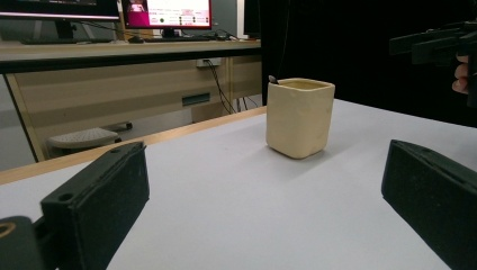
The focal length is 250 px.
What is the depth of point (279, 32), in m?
1.481
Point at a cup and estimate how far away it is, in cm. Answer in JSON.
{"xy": [299, 117], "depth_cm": 34.8}
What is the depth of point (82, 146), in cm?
167.9
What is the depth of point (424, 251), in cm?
21.9
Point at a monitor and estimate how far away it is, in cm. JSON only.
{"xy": [169, 12], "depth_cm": 169.5}
